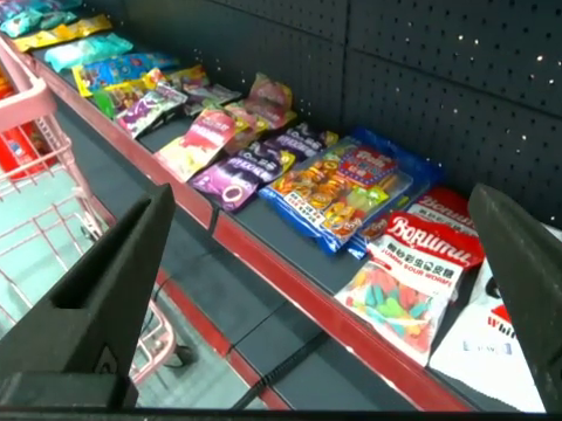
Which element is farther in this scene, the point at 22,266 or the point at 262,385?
the point at 22,266

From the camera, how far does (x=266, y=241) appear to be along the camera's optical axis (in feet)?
1.763

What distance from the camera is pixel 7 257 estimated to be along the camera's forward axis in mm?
1198

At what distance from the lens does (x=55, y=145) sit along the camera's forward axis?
50.0 cm

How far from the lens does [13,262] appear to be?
1.179 metres

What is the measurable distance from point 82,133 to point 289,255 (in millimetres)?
1307

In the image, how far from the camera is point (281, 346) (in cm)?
86.9

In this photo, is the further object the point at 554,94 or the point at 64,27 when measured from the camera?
the point at 64,27

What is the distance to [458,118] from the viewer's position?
0.539 metres

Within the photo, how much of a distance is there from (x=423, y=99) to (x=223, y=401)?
761 millimetres

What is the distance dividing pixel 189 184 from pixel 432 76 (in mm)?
408

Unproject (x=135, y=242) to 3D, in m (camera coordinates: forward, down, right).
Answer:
(0.099, 0.008, -0.037)

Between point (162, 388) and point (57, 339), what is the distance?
0.953m

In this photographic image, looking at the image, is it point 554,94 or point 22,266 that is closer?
point 554,94

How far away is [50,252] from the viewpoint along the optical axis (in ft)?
3.936

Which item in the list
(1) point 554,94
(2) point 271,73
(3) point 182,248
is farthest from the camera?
(3) point 182,248

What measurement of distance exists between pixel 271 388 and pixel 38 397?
2.671ft

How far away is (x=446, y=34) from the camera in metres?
0.494

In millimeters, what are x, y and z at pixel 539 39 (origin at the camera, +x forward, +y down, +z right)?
(422, -193, 291)

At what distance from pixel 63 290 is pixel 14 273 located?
1306 millimetres

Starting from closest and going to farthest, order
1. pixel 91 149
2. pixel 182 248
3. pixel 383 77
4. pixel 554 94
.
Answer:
pixel 554 94
pixel 383 77
pixel 182 248
pixel 91 149

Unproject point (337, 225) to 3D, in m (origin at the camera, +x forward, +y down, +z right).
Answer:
(0.505, 0.020, 0.076)

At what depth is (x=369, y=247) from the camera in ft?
1.646
